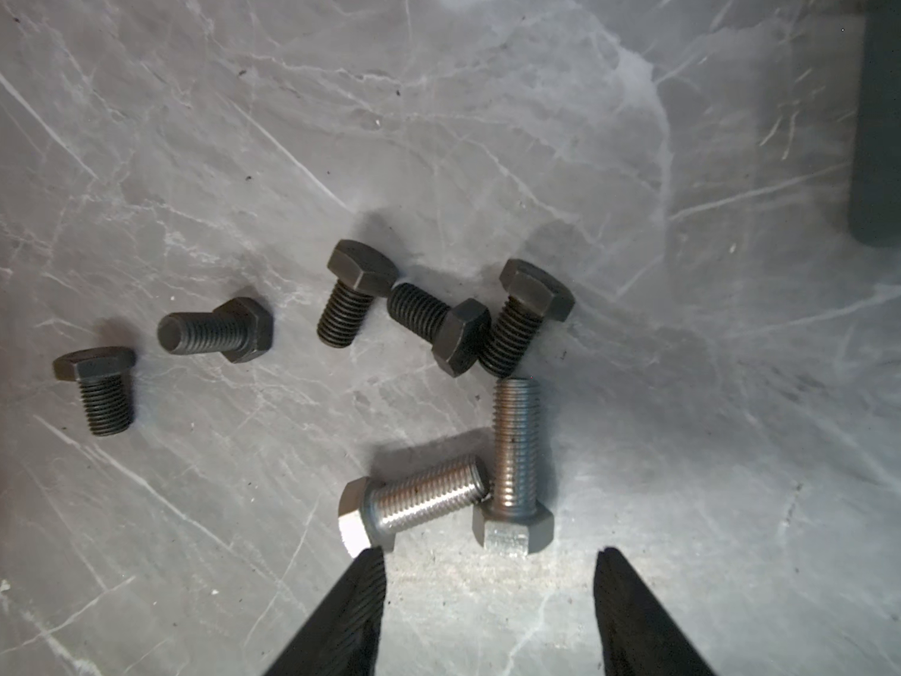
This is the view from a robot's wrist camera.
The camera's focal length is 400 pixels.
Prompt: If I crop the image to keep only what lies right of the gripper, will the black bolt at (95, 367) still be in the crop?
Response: No.

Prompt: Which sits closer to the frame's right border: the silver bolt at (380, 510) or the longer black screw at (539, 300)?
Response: The longer black screw.

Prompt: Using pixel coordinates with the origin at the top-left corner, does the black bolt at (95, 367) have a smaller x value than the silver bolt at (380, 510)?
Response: Yes.

